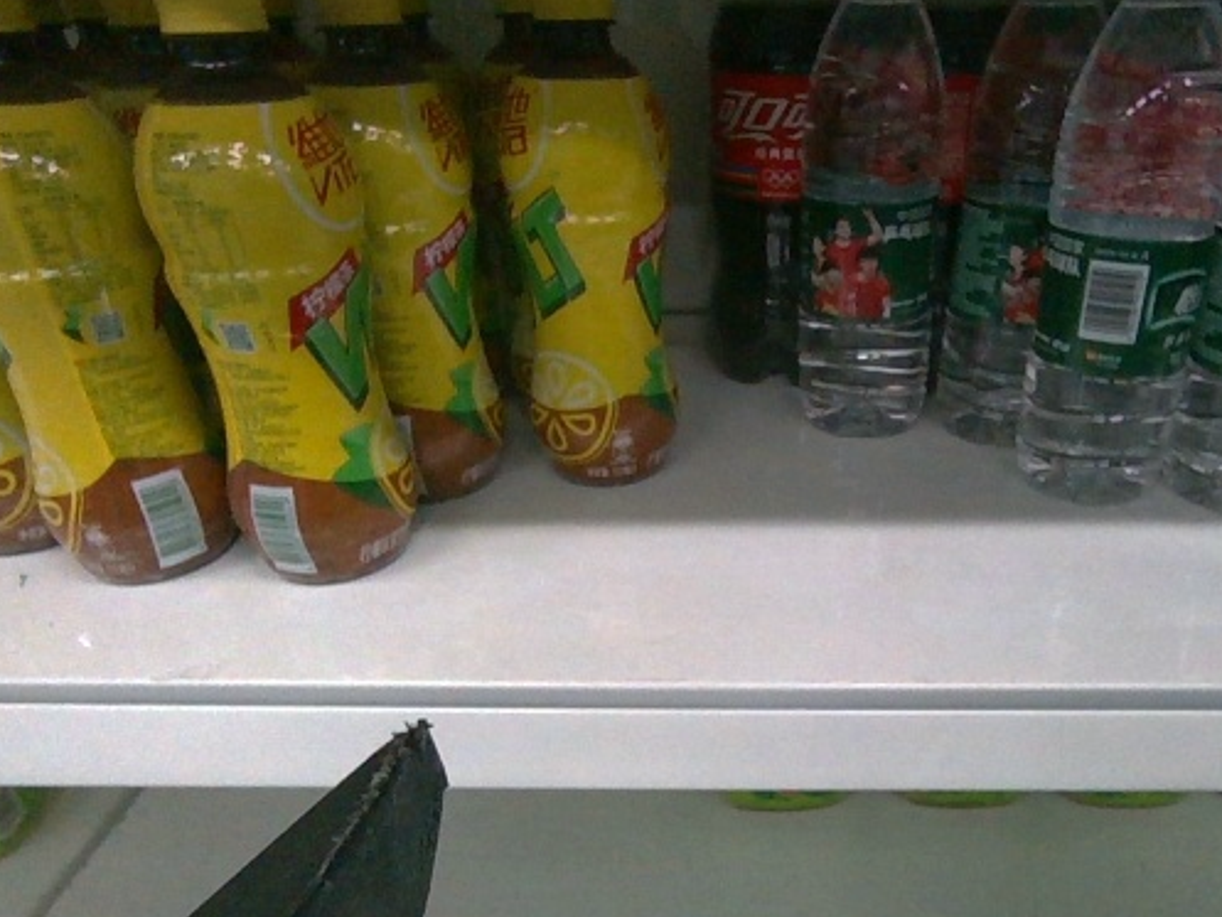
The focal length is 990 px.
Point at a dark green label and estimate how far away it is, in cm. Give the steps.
Position in the image: (1119, 298)
Endpoints: (1042, 291), (1196, 313)
Size in the image = sqrt((1196 - 1042)^2 + (313 - 291)^2) = 156 px
True size: about 6.0 cm
Distance = focal length * true size / size in the image = 990 * 6.0 / 156 = 38.1 cm
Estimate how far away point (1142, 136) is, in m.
0.361
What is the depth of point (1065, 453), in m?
0.426
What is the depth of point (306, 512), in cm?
35.7
